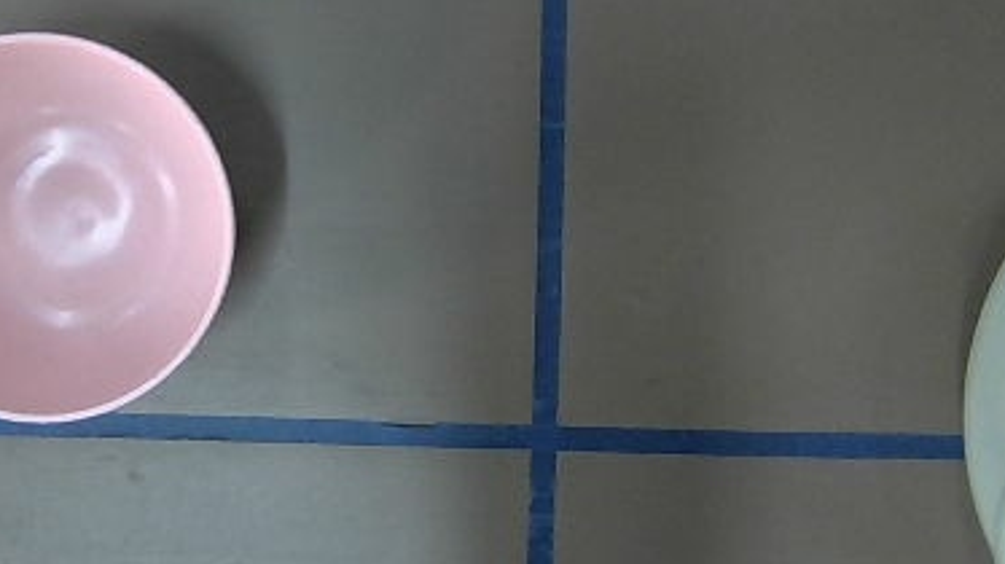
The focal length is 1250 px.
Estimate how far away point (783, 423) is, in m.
0.48
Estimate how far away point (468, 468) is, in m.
0.48
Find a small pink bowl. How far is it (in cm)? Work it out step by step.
Position in the image: (33, 210)
Endpoints: (37, 36), (37, 420)
Apparent size = 420 - 36 = 384 px
True size ≈ 13.3 cm
Depth = focal length × true size / apparent size = 1250 × 13.3 / 384 = 43.3 cm
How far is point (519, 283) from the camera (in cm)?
47.9
